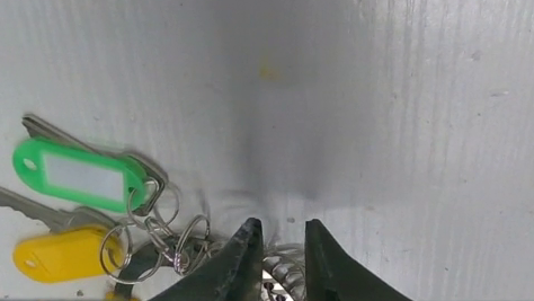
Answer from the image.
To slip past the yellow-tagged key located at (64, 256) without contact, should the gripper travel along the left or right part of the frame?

right

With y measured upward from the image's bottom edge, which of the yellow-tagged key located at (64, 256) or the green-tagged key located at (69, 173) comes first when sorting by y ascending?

the yellow-tagged key

